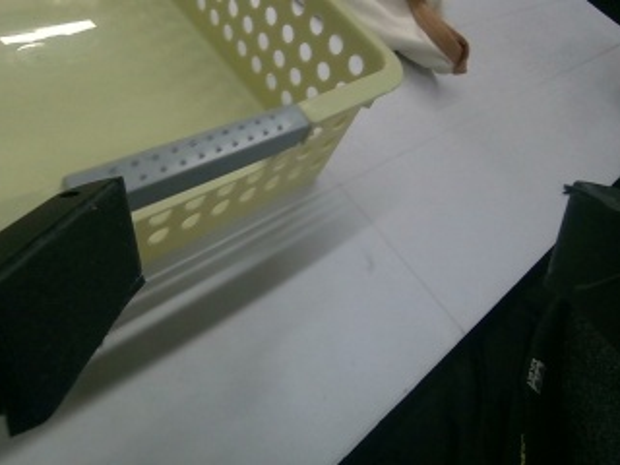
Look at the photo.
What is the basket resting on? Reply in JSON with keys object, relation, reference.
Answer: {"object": "basket", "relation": "on", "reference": "white surface"}
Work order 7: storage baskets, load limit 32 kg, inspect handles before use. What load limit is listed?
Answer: The listed load limit is 32 kg.
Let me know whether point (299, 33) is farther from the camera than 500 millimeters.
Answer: no
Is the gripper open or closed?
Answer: The gripper is open.
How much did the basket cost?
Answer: I can't tell the basket's price from a photo.
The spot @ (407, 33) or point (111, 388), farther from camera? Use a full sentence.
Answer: In terms of distance to the camera, between the spot @ (407, 33) and point (111, 388) the larger belongs to the spot @ (407, 33).
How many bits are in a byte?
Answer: Eight bits
